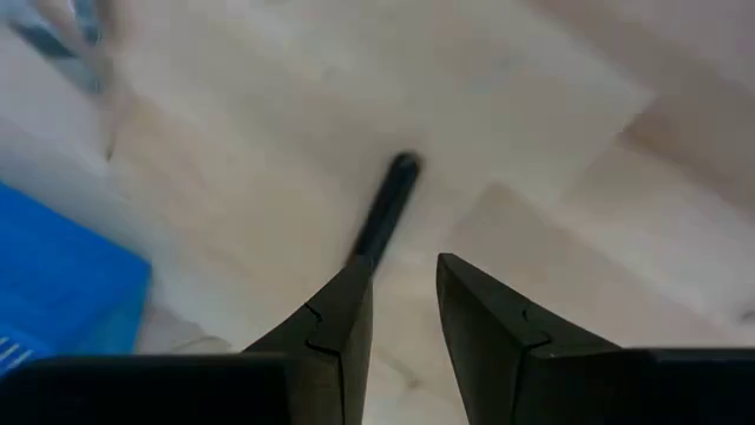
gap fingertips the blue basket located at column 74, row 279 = 4.8 inches
